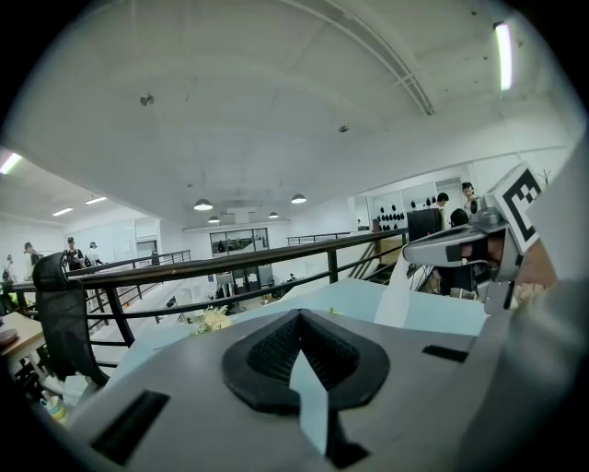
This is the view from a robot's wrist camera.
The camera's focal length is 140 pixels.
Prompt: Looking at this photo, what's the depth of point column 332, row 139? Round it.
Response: about 10ft

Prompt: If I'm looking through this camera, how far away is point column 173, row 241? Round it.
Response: about 14ft

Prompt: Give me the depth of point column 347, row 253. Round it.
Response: about 10ft

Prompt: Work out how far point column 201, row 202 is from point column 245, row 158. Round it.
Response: about 5ft

